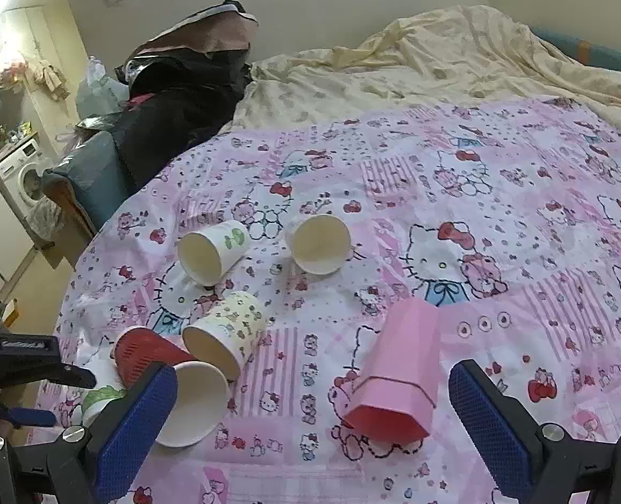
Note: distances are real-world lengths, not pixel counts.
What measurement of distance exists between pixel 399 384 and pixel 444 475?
0.090m

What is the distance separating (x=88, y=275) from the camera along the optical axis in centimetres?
46.7

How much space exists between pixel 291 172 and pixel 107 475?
22.56 inches

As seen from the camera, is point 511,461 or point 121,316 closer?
point 511,461

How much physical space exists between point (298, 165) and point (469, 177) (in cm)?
30.6

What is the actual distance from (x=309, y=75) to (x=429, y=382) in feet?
4.117

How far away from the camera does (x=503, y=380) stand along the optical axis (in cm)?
24.2

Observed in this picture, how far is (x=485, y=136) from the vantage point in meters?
0.565

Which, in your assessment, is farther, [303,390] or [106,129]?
[106,129]

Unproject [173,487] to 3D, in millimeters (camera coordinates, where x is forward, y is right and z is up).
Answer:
(224, -125, -211)

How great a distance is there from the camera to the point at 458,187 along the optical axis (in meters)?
0.456

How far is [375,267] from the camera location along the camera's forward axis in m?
0.386

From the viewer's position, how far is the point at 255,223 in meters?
0.513

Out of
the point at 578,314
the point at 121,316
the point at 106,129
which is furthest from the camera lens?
the point at 106,129

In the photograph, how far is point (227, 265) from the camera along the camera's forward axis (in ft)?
1.297

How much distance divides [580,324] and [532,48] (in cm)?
119.0

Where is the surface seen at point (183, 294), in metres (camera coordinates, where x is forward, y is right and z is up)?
(0.413, -0.168, -0.055)

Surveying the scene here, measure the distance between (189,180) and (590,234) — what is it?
2.229ft

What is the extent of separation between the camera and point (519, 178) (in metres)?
0.440

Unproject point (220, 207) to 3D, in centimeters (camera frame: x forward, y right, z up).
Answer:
(54.3, -15.1, 7.6)

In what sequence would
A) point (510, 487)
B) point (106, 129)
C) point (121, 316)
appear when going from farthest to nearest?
point (106, 129) → point (121, 316) → point (510, 487)

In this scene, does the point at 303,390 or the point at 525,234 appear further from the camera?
the point at 525,234

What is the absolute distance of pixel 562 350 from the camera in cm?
23.2
